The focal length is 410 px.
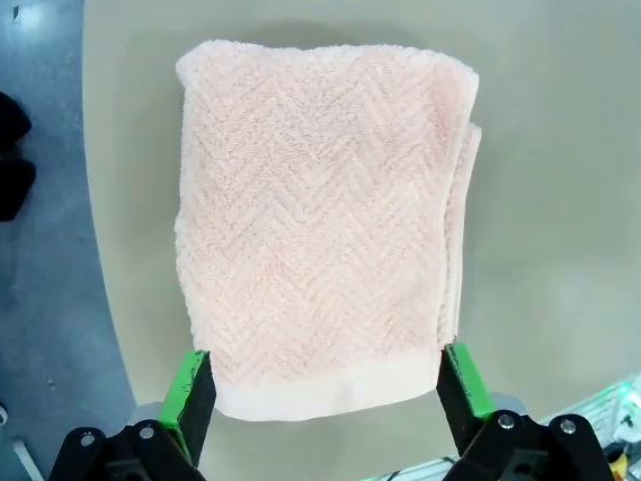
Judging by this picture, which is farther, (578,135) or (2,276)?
(2,276)

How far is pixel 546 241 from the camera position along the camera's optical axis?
383mm

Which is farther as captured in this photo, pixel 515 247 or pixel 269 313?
pixel 515 247

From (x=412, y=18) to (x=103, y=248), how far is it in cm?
30.4

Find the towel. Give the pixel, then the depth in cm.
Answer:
(323, 220), 24.9 cm

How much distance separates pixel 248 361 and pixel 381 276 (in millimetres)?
105

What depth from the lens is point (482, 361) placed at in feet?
1.313

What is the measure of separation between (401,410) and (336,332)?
0.586ft

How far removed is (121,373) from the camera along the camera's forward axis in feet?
3.994

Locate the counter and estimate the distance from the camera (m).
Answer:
[577,192], 0.379 m

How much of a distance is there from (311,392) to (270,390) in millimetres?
30

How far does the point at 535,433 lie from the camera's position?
9.2 cm

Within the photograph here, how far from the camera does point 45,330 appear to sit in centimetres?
112.0

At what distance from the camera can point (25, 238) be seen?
1.036 metres

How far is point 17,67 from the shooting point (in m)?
0.901

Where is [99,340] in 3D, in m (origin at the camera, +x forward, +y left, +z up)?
(1.175, 0.722, -0.325)

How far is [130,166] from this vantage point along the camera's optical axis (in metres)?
0.273

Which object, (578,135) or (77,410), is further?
(77,410)

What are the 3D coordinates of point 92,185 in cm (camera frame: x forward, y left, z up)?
(26.7, 16.7, 4.1)
